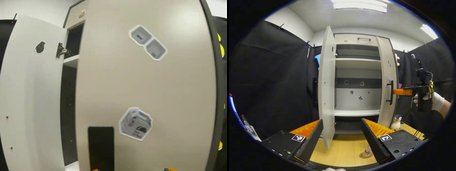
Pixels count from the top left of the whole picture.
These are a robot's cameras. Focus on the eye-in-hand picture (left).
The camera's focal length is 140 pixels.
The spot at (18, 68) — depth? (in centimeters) 35.1 cm
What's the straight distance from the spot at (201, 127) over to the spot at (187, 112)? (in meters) 0.047 m
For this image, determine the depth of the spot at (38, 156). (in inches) 14.7 in
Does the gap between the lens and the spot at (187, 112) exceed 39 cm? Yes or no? no
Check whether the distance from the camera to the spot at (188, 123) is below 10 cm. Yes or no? no
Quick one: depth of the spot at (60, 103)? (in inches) 19.7 in
